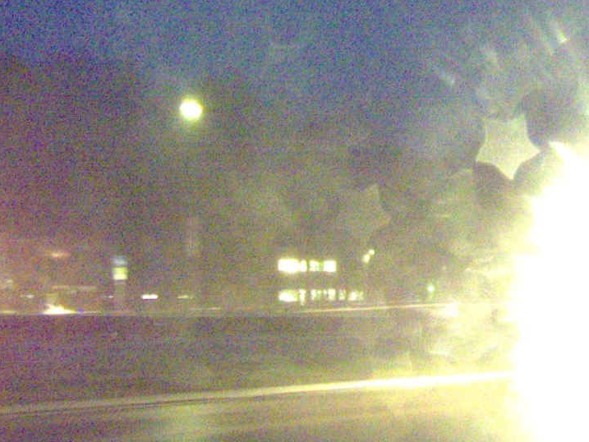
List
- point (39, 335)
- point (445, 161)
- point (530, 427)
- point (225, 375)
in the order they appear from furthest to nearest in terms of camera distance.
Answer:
point (445, 161) → point (39, 335) → point (225, 375) → point (530, 427)

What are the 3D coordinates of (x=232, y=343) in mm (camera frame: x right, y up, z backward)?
(-1148, -2176, -14812)

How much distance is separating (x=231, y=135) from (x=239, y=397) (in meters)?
46.0

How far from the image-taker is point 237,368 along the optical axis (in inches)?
510

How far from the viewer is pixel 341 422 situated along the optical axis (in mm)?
9185

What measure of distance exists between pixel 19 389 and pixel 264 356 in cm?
446

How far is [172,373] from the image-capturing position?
12001mm

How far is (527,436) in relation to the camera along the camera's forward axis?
8.29 metres

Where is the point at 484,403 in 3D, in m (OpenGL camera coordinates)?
(2.69, -2.48, -11.30)

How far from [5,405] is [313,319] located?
9.05 m

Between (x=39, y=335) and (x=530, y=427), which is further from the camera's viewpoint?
(x=39, y=335)

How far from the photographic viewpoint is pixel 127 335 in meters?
15.4

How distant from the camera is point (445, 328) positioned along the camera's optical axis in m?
19.7

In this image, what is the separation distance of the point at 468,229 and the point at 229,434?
6736 centimetres

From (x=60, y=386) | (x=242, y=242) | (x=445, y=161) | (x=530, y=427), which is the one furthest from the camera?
(x=445, y=161)

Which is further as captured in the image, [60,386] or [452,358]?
[452,358]

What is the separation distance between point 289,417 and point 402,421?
1.35 meters

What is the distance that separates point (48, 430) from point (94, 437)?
74cm

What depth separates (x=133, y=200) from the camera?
58350mm

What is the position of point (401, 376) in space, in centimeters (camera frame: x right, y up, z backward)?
(188, -261, -1398)

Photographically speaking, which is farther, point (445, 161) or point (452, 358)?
point (445, 161)

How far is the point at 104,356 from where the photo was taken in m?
12.6

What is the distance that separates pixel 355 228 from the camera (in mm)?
62145
